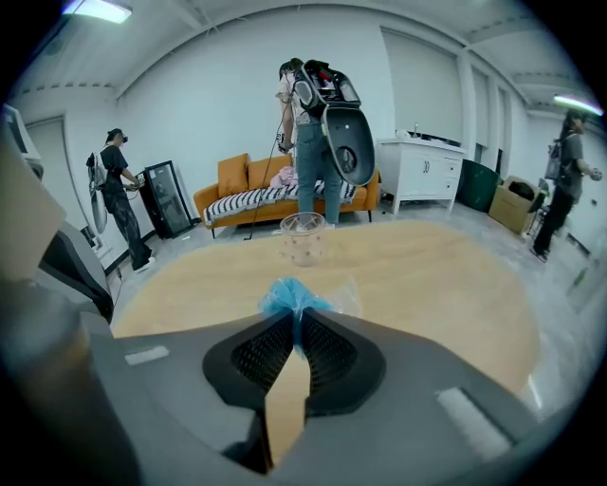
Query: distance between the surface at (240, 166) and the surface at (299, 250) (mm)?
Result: 1580mm
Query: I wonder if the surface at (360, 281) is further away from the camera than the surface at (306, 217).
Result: no
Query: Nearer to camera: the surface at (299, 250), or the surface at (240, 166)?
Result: the surface at (299, 250)
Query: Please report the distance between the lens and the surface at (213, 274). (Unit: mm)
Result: 308mm
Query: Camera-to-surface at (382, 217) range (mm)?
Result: 1381mm
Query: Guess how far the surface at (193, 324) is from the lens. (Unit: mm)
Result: 200mm
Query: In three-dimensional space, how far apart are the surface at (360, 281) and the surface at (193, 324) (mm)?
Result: 315mm
